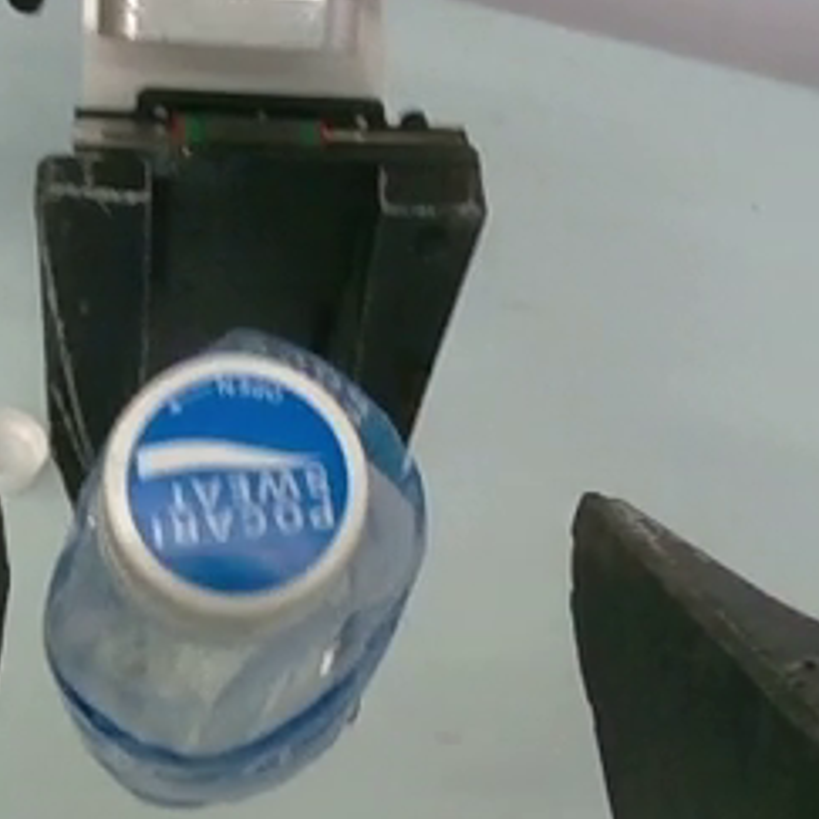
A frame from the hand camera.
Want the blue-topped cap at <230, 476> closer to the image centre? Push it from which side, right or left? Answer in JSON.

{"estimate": "left"}

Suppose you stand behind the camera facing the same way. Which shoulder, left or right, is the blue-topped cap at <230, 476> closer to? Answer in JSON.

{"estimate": "left"}

